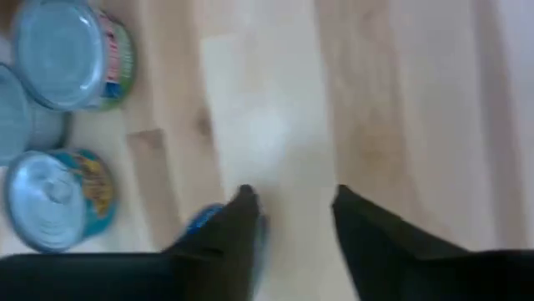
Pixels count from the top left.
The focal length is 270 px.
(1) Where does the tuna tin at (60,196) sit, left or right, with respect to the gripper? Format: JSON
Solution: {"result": "left"}
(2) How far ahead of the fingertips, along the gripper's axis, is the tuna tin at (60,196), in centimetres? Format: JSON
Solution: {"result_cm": 8.3}
